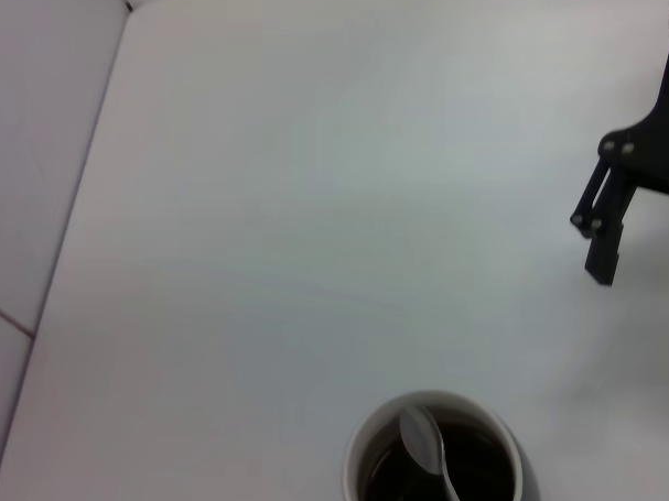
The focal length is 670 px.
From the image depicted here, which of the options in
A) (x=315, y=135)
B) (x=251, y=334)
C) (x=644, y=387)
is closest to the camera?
(x=644, y=387)

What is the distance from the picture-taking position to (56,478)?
1.438ft

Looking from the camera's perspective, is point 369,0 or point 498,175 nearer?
point 498,175

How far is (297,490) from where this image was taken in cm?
39.4

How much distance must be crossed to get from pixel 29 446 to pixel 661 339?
0.407m

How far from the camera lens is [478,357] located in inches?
16.11

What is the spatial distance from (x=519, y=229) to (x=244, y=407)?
21.5cm

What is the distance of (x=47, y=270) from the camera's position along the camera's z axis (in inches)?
20.92

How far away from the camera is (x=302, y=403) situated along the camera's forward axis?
423mm

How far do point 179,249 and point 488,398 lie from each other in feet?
0.846

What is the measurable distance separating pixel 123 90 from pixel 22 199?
178 millimetres

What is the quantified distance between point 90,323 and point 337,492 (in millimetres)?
231

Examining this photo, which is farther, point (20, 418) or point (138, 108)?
point (138, 108)

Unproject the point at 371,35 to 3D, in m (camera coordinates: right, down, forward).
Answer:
(0.033, -0.189, 0.593)

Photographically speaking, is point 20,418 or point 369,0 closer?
point 20,418

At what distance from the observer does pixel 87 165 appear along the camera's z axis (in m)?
0.595

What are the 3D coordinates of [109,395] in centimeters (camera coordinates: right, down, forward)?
(-15.4, 10.0, 46.2)

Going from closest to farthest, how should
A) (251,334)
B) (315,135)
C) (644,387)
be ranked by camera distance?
(644,387) < (251,334) < (315,135)

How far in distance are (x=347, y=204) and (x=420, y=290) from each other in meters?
0.094

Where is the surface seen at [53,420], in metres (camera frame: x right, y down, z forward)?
(-0.193, 0.117, 0.463)

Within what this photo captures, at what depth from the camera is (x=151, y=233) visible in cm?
53.3

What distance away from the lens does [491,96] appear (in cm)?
52.0

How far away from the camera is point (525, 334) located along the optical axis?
0.410m
